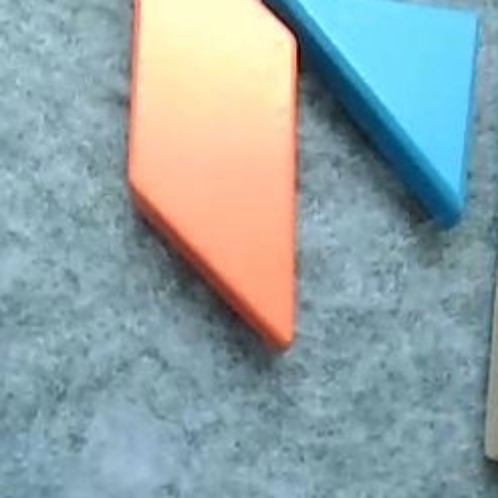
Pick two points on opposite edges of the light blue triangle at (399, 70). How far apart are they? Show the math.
Real span ≈ 2.4 cm
Edges: (351, 112), (469, 11)
Span in the image = √((469 - 351)² + (112 - 11)²) = 155 px
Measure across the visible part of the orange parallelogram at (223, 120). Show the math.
Real span ≈ 2.4 cm
Edges: (132, 120), (295, 120)
Span in the image = 295 - 132 = 163 px
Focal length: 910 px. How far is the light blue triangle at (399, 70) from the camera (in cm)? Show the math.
Depth = focal length · real span / span in the image = 910 · 2.4 / 155 = 14.1 cm
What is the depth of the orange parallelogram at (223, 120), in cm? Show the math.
Depth = focal length · real span / span in the image = 910 · 2.4 / 163 = 13.4 cm
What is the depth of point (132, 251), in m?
0.142
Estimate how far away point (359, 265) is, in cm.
14.4
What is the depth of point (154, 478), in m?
0.137
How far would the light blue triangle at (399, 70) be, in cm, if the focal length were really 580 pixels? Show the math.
Depth = focal length · real span / span in the image = 580 · 2.4 / 155 = 9.0 cm
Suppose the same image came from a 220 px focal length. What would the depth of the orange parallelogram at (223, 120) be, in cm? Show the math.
Depth = focal length · real span / span in the image = 220 · 2.4 / 163 = 3.2 cm
